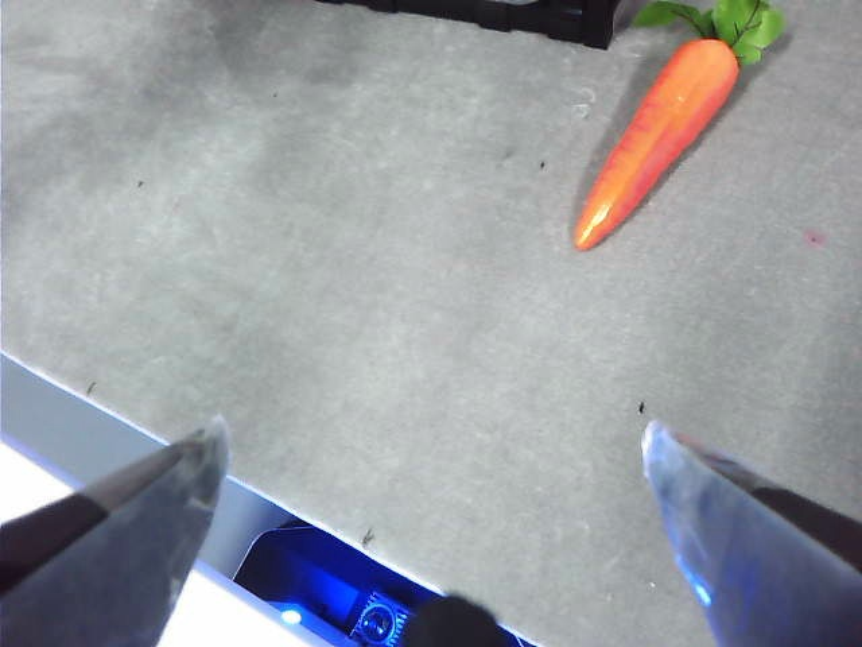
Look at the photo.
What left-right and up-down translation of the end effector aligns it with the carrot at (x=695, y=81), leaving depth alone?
14.4 cm right and 7.4 cm up in the end effector's frame.

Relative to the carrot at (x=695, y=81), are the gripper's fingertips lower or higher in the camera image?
The gripper's fingertips are lower in the camera image.

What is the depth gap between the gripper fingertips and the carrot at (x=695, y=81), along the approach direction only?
The carrot at (x=695, y=81) is 25.5 cm ahead.

